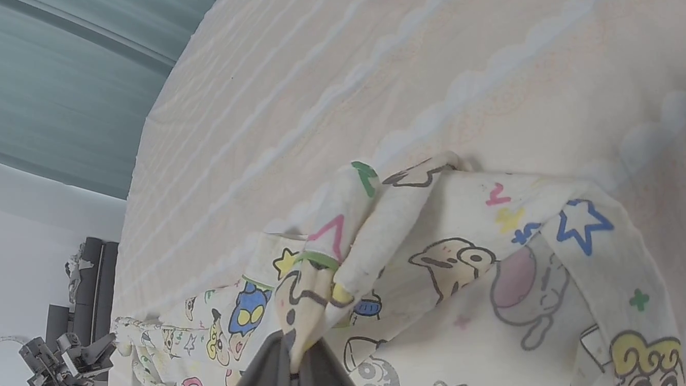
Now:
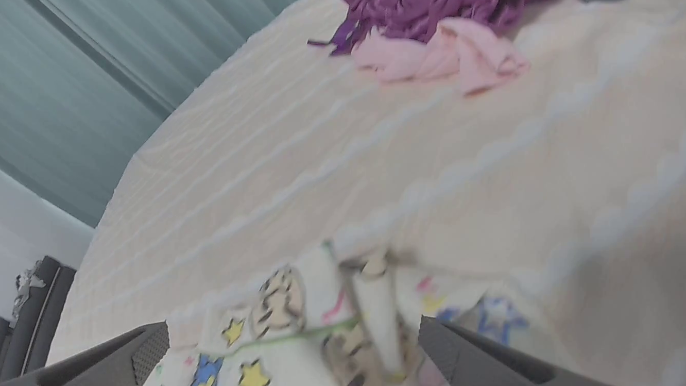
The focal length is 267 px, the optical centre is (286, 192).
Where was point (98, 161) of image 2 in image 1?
[114, 133]
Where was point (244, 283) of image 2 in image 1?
[286, 216]
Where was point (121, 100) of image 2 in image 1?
[120, 67]
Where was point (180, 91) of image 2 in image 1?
[177, 43]
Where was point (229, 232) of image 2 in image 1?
[259, 167]
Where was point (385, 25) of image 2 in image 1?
out of view
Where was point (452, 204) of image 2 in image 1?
[509, 95]
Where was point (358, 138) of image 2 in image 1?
[384, 38]
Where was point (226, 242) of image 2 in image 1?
[258, 178]
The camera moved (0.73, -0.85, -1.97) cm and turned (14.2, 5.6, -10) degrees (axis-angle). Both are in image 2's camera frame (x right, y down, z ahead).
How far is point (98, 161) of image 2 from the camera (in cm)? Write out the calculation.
Match in image 1: (114, 133)
Lens distortion: too large to triangulate
Depth: about 168.4 cm
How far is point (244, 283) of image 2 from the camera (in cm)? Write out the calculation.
Match in image 1: (286, 216)
Lens distortion: small
With the camera's turn undone = (286, 216) rotated by (-14.2, -5.6, 10) degrees = (249, 283)
Parallax in x = 249 - 244 = 5 px, too small to triangulate
Depth: about 21.5 cm
